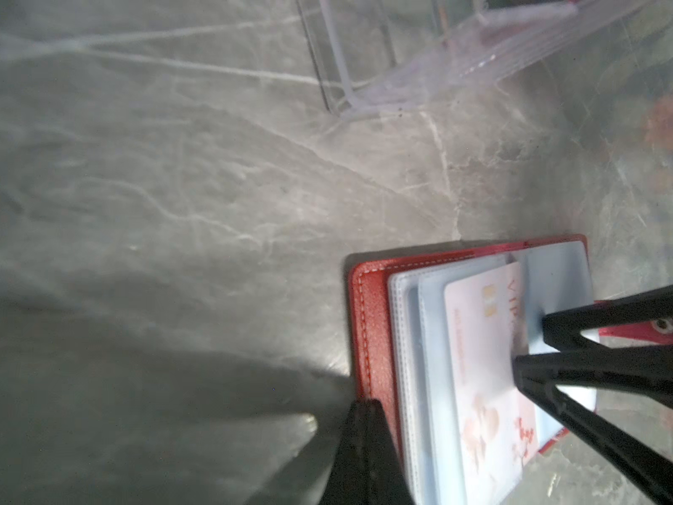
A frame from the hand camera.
Q1. how to center the jaws on the pale pink VIP card? left or right, up or down, how much
1. 0.049 m right, then 0.019 m up
2. 0.049 m left, then 0.019 m up
A1. 1.

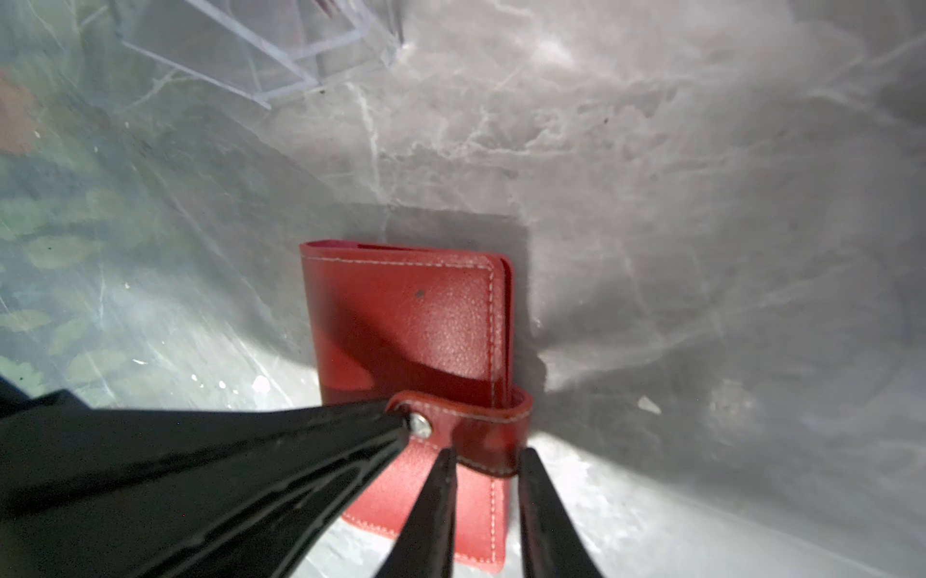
Q2. how to center the jaws on the red card holder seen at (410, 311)? left or right, up or down, how much
1. 0.020 m left, then 0.036 m down
2. 0.020 m right, then 0.036 m up
3. 0.020 m left, then 0.036 m up
4. 0.020 m right, then 0.036 m down
A2. 3.

